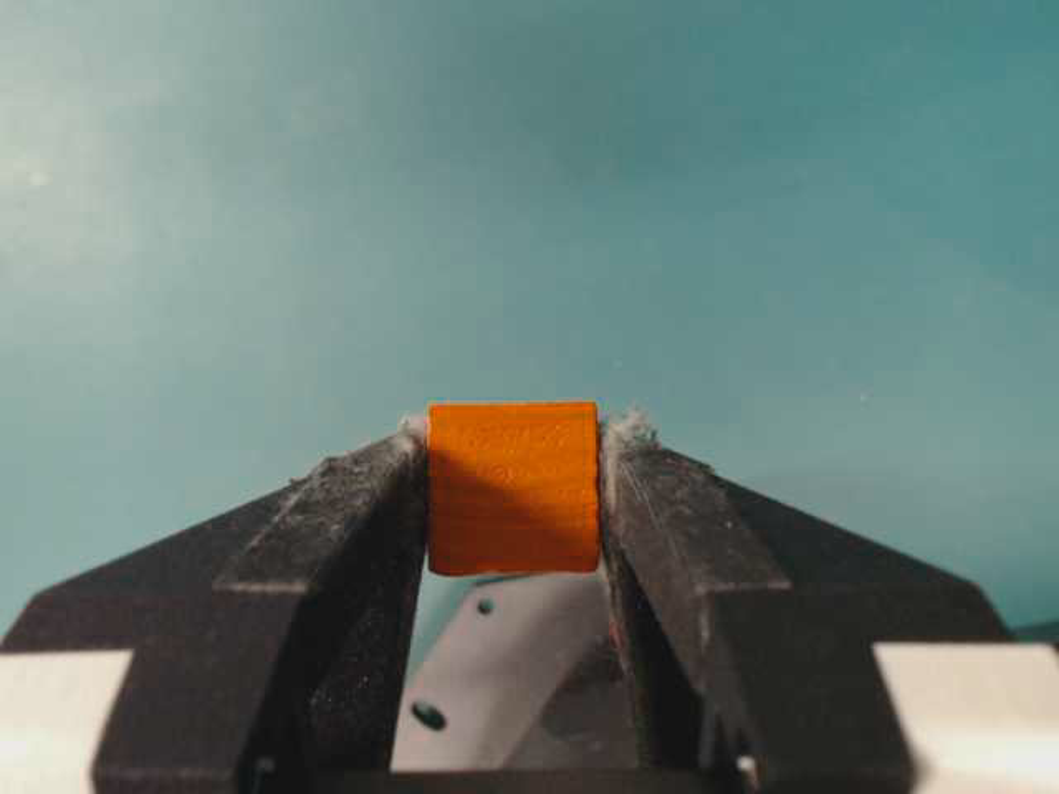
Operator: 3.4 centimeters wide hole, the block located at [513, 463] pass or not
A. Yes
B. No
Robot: A
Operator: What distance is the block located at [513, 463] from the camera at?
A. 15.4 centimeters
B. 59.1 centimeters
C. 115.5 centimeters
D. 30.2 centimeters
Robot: A
